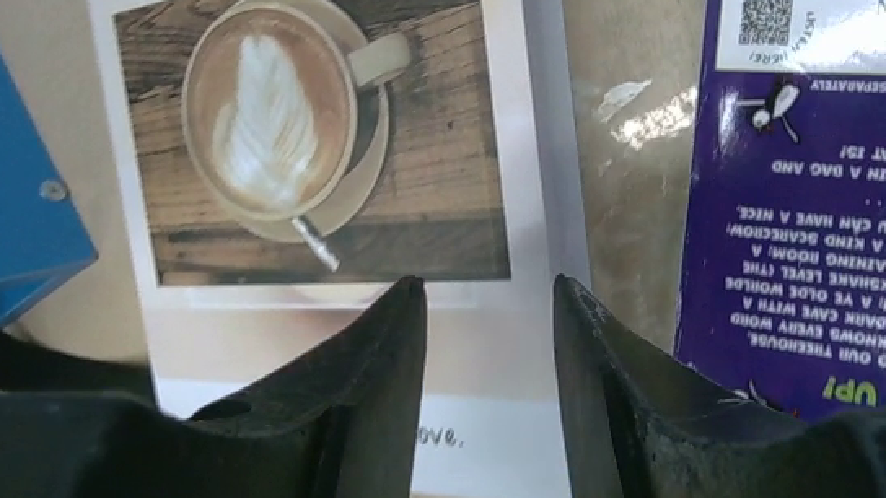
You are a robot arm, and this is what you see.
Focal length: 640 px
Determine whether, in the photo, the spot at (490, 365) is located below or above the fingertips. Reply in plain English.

The spot at (490, 365) appears below the fingertips in the photo.

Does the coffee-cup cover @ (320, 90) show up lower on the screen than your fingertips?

No.

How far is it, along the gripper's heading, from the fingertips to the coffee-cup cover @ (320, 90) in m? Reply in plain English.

0.065m more.

